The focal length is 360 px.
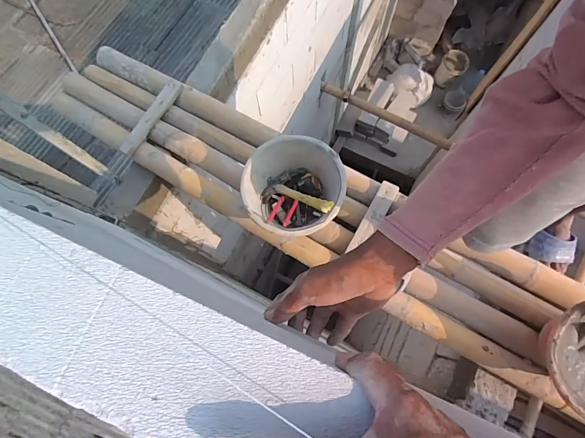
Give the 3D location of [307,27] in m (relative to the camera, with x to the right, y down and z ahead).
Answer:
(0.068, -0.905, 1.695)

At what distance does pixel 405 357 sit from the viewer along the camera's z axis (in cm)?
149.0

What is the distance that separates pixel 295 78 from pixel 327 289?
171.0 cm

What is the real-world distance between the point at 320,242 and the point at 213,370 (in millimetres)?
737

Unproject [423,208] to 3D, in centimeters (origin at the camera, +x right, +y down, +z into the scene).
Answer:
(12.1, -0.9, 33.1)

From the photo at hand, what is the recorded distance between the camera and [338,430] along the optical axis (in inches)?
9.51

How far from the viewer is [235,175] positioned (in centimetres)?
106.4

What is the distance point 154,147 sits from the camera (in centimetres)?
108.7

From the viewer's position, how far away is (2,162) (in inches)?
29.19

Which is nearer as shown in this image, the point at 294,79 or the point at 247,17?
the point at 247,17

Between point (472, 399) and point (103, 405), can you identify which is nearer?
point (103, 405)

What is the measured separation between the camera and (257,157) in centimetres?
89.4

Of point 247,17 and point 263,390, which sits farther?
point 247,17

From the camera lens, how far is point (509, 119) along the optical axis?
29.8 cm

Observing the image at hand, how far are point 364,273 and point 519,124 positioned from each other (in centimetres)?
18.1

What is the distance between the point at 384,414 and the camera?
0.747ft

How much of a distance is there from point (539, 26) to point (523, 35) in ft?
0.289

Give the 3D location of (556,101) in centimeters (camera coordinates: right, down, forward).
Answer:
(20.3, -9.1, 27.6)

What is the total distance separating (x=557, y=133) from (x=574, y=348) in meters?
0.683

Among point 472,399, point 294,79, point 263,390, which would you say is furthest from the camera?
point 294,79

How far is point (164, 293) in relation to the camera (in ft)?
0.879

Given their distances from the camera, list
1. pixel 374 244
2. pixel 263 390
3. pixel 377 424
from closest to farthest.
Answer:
pixel 377 424, pixel 263 390, pixel 374 244

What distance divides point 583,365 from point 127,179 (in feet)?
4.095
